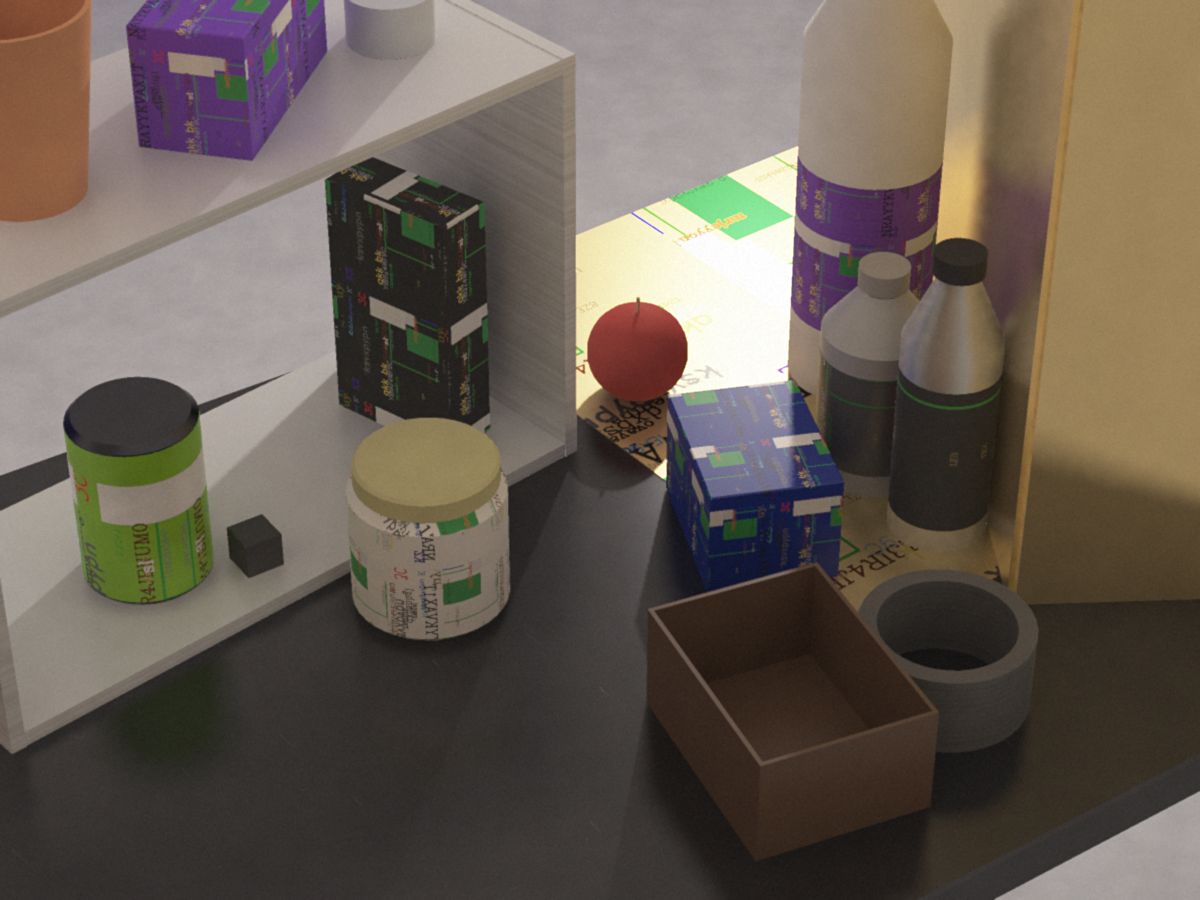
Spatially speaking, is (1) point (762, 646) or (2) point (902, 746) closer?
(2) point (902, 746)

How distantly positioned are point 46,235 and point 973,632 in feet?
1.785

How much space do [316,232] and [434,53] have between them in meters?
1.640

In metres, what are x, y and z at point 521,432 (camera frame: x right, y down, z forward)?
(-0.048, -0.011, 1.690)

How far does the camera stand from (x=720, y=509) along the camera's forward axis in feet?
5.058

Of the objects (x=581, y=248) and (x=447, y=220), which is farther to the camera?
(x=581, y=248)

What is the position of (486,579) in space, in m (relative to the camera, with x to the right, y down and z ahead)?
(-0.063, 0.072, 1.528)

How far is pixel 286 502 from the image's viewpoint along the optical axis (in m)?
1.632

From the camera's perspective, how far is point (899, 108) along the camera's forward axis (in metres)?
1.609

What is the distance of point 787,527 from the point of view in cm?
155.9

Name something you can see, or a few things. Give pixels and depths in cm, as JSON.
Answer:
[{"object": "box", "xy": [752, 482], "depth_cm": 154.8}]

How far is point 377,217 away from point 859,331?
28.7cm

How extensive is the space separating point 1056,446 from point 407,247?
39.0cm

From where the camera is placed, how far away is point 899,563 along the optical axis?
1599 millimetres

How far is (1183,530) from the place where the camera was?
60.81 inches

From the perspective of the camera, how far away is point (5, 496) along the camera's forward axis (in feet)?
5.418

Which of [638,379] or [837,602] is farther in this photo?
[638,379]

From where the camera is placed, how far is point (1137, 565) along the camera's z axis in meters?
1.558
